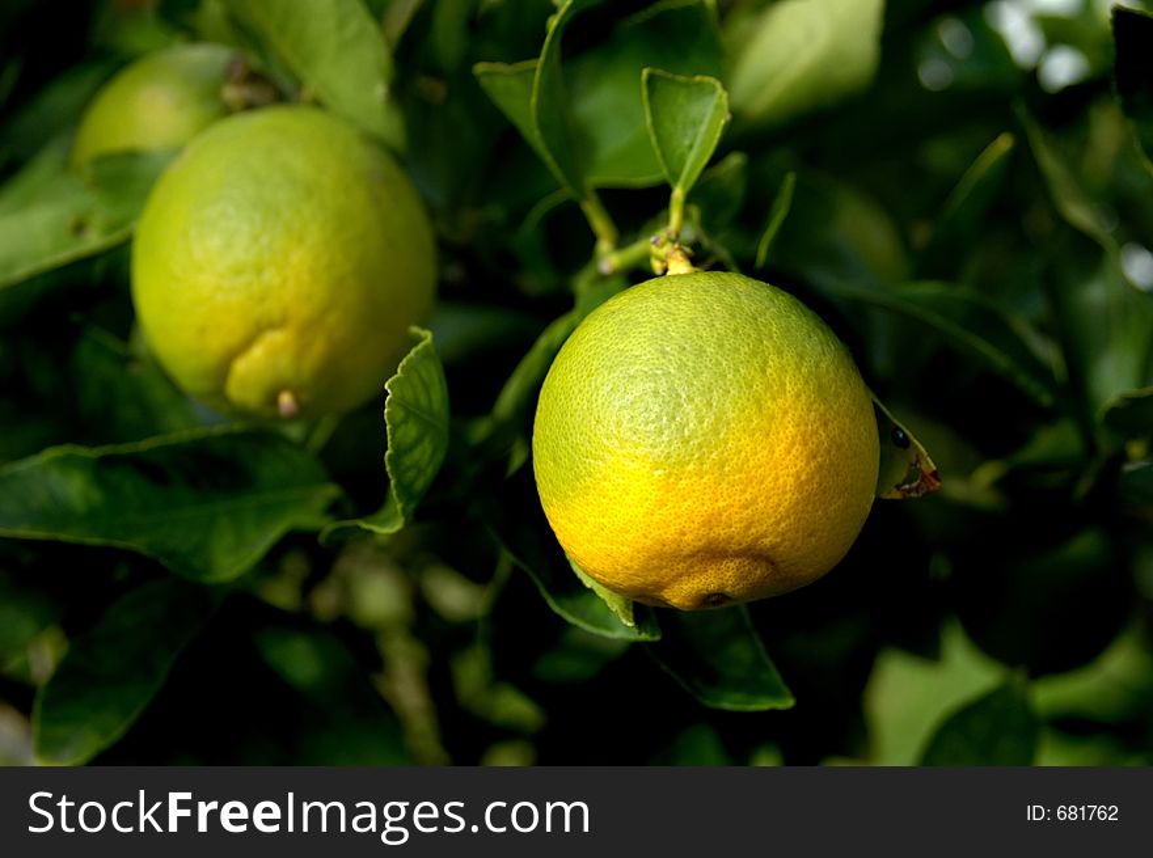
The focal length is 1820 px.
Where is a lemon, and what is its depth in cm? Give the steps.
Location: (705, 443)
Edges: (535, 425), (878, 461)
Size in pixels = √((878 − 535)² + (461 − 425)²) = 345 px
Actual size ≈ 6.8 cm
Distance from the camera = focal length × actual size / size in pixels = 1820 × 6.8 / 345 = 35.9 cm
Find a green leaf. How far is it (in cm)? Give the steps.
Location: (967, 329)
Edges: (828, 284), (1054, 379)
Size in pixels = √((1054 − 828)² + (379 − 284)²) = 245 px
Actual size ≈ 6.3 cm
Distance from the camera = focal length × actual size / size in pixels = 1820 × 6.3 / 245 = 46.8 cm
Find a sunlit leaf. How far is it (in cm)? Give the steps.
Location: (410, 435)
Edges: (389, 532), (431, 333)
Size in pixels = √((431 − 389)² + (532 − 333)²) = 203 px
Actual size ≈ 4.4 cm
Distance from the camera = focal length × actual size / size in pixels = 1820 × 4.4 / 203 = 39.4 cm
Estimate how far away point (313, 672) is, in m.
0.497
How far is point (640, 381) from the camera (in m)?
0.353
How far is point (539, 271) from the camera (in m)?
0.520
